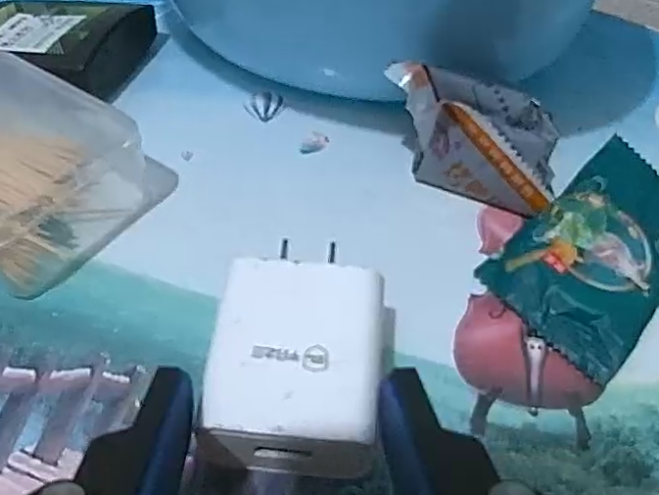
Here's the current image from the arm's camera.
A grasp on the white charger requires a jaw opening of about 3.7 cm.
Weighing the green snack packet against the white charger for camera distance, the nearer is the white charger.
